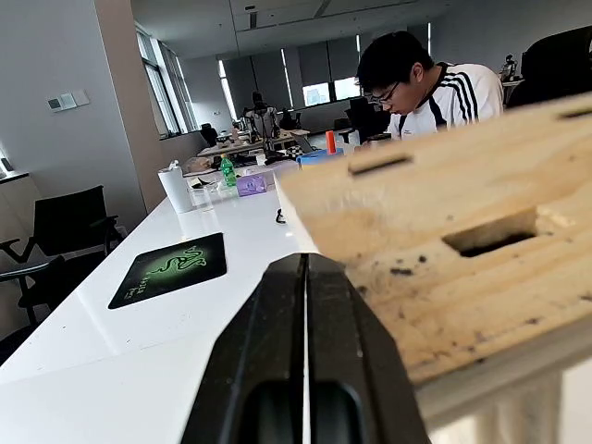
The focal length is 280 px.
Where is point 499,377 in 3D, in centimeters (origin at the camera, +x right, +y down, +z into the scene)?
(6.1, 4.2, 8.6)

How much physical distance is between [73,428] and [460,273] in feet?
1.475

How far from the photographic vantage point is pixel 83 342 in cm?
47.6

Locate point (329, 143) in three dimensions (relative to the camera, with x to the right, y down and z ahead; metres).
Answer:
(0.051, -0.180, 0.515)

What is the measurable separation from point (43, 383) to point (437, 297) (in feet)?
1.833

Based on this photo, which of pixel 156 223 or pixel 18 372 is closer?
pixel 18 372

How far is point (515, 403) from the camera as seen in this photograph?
94mm

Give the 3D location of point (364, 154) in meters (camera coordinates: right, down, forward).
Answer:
(0.044, -0.061, 0.195)

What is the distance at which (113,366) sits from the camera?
41.1cm

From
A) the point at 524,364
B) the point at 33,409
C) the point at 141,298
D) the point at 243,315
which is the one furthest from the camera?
the point at 141,298

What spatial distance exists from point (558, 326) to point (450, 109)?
102.2 cm

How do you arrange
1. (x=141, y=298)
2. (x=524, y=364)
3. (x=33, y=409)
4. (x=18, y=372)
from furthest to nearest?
(x=141, y=298) → (x=18, y=372) → (x=33, y=409) → (x=524, y=364)

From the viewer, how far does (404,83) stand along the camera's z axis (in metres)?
0.937

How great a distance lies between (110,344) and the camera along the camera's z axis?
18.00 inches

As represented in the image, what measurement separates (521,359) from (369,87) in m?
1.047

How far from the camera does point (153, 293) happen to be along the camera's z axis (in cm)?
58.0

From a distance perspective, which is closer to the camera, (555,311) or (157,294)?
(555,311)

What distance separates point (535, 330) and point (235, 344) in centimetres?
8.9

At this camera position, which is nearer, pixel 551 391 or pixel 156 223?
pixel 551 391

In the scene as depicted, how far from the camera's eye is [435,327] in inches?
3.55

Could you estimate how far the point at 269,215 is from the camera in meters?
0.877

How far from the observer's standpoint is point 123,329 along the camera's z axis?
1.602ft

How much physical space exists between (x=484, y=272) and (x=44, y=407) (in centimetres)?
52.6
